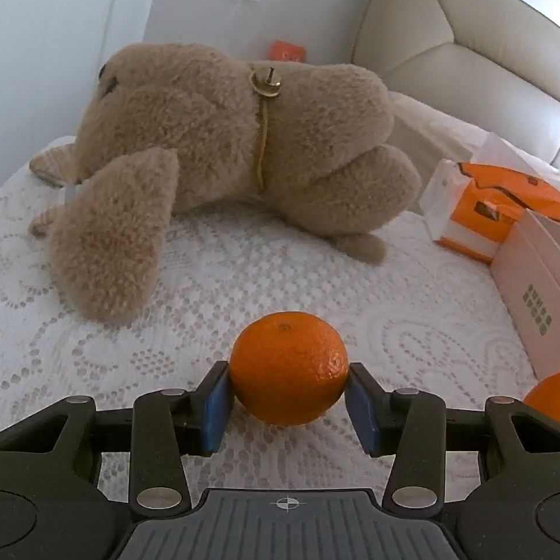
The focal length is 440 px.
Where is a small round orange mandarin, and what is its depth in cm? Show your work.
Location: (289, 368)
Endpoints: (228, 369), (349, 369)
Size in pixels = 349 - 228 = 121 px
Physical size ≈ 3.8 cm
Depth = focal length · physical size / size in pixels = 440 · 3.8 / 121 = 13.8 cm
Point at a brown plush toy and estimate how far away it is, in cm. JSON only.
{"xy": [227, 147], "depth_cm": 22.3}
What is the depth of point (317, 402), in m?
0.128
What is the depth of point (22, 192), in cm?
23.3
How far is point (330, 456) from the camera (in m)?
0.156
